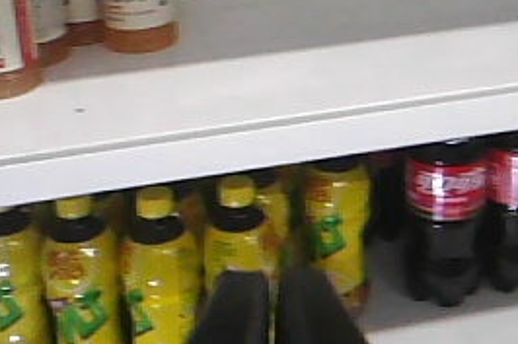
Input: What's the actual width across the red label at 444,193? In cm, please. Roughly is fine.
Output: ~8cm
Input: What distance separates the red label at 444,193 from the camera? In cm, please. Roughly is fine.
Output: ~93cm
